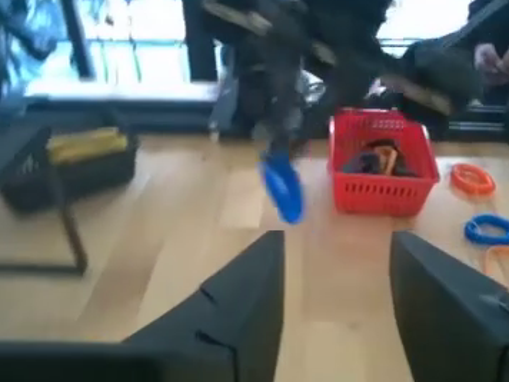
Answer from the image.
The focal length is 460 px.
Question: How far ahead of the fingertips is the red basket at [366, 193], measured along the gripper's pointing direction? Tell me briefly.
Answer: 35.5 centimetres more.

Question: You're trying to reach the red basket. Move left or right? Answer in a sentence.
Answer: It's right for the red basket.

